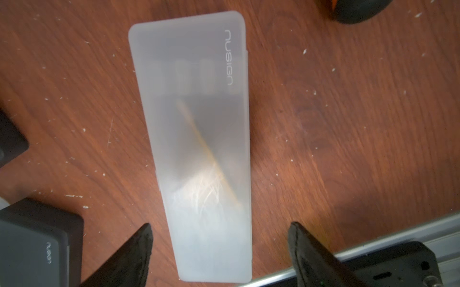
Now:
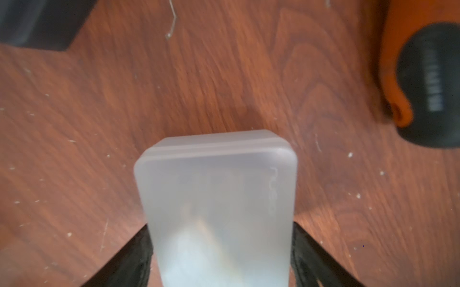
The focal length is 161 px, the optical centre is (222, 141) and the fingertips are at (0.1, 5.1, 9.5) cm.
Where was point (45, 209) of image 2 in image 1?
[66, 106]
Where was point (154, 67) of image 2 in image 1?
out of view
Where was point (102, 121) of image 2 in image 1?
[109, 24]
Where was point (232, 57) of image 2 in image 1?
out of view
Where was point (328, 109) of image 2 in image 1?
[282, 7]
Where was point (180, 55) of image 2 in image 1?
out of view
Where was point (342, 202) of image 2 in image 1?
[301, 99]
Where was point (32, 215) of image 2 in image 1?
[57, 111]
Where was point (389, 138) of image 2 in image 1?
[336, 34]
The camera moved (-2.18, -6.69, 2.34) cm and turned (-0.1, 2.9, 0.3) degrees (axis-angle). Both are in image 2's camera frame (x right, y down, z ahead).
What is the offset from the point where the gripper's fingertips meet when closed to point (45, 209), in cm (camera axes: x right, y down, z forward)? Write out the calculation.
Match in image 1: (66, 106)
Lens distortion: small
With the camera's turn undone = (66, 106) rotated by (0.1, -2.9, -0.3) degrees = (49, 105)
Disparity in y = 105 − 209 = -104 px
Pixels from centre = 105 − 141 = -36 px
Depth = (focal length × move down − pixels from centre × move ahead) / disparity = (161 × (-6.69) − (-36) × 2.34) / (-104) = (-1077.09 − (-84.24)) / (-104) = -992.85 / (-104) = 9.5 cm
Right of the camera = (x − centre x) × depth / focal length = (45 − 222) × 9.5 / 161 = -10.4 cm
Down from the camera = (y − centre y) × depth / focal length = (209 − 141) × 9.5 / 161 = 4.0 cm
From the fingertips = (right, down, depth) − fingertips = (-10.4, 4.0, 9.5) − (0.1, 5.1, 9.5) = (-10.5, -1.1, 0.0) cm
Between the fingers? no
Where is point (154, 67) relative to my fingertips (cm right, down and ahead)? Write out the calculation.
Match in image 1: out of view, so can't triangulate
Depth ≈ 7.9 cm
Right of the camera ≈ -3.3 cm
Down from the camera ≈ -3.4 cm
From the fingertips = (right, down, depth) − fingertips = (-3.3, -3.4, 7.9) − (0.1, 5.1, 9.5) = (-3.4, -8.5, -1.6) cm
Between the fingers? no
